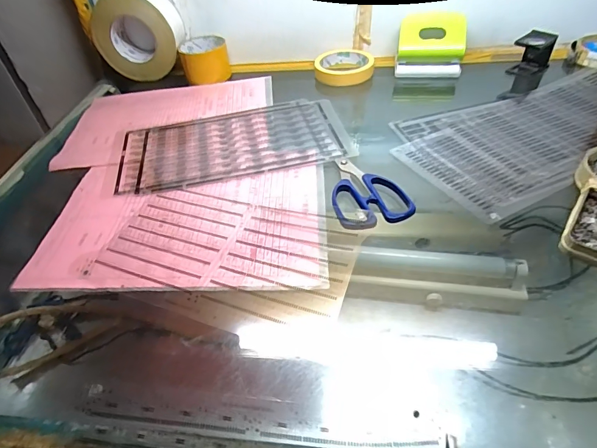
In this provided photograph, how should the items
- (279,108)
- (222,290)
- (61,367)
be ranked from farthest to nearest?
1. (279,108)
2. (61,367)
3. (222,290)

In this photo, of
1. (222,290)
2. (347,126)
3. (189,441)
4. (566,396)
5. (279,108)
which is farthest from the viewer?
(347,126)

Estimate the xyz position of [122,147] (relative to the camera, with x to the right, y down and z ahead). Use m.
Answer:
(-0.249, -0.108, 0.516)

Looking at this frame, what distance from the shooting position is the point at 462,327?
1.606ft

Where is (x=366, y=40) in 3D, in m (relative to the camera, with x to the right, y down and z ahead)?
(0.116, -0.317, 0.658)

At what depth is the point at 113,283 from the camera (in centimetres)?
34.6

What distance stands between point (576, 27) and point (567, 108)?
0.235m

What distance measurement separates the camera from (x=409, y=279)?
51.1cm

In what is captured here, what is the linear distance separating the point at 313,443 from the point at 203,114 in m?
0.476

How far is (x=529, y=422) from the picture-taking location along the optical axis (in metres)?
0.408

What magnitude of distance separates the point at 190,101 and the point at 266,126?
15.2 centimetres

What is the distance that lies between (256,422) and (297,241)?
0.167 meters

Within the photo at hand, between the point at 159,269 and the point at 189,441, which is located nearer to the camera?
the point at 189,441

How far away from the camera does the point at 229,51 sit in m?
0.667

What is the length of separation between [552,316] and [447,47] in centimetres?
41.4

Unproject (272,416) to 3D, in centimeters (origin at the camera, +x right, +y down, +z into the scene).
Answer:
(-1.9, 13.3, 26.0)

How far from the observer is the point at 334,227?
1.251 feet

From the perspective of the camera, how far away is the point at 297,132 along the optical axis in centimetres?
51.3

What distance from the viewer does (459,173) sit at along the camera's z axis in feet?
1.421

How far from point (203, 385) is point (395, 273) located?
313mm

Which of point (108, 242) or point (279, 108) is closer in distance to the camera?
point (108, 242)

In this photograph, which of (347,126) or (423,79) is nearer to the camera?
(423,79)

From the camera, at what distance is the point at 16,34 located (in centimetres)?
75.6
